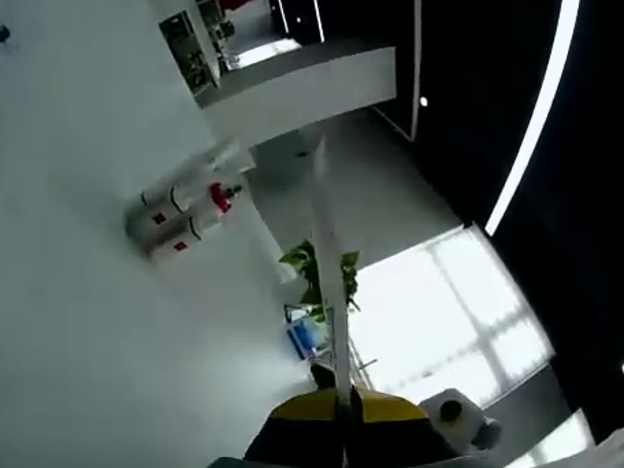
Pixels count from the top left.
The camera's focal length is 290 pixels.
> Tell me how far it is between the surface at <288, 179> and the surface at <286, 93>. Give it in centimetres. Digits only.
107
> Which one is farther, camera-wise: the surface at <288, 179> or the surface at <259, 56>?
surface at <259, 56>
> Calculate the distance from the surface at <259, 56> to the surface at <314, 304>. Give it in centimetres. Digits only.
543
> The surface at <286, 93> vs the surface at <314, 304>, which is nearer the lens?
surface at <314, 304>
